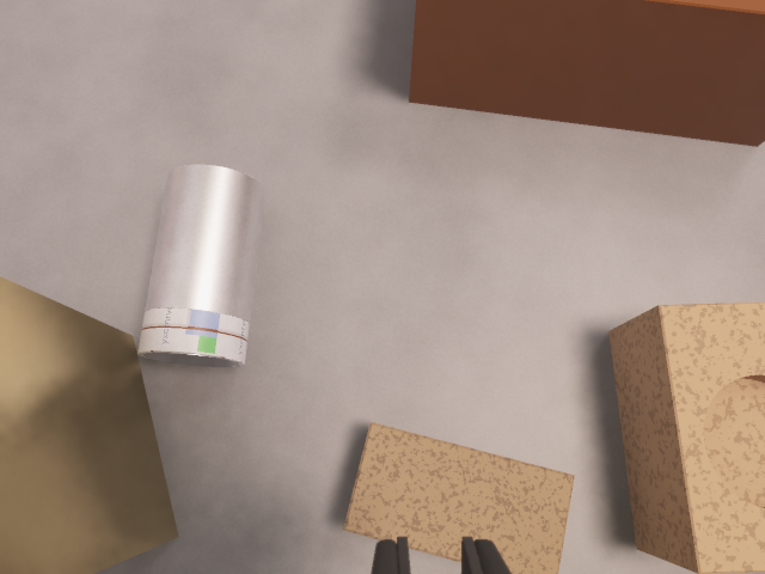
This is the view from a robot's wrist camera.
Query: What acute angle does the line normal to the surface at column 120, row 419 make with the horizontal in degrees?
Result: About 0 degrees
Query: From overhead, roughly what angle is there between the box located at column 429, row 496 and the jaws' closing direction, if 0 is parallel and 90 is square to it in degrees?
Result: About 14 degrees
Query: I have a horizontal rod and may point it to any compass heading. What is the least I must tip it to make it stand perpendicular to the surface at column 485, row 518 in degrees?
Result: About 90 degrees
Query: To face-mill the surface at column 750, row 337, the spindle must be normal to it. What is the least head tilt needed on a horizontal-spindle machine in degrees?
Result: About 90 degrees
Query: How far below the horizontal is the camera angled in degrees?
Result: About 75 degrees
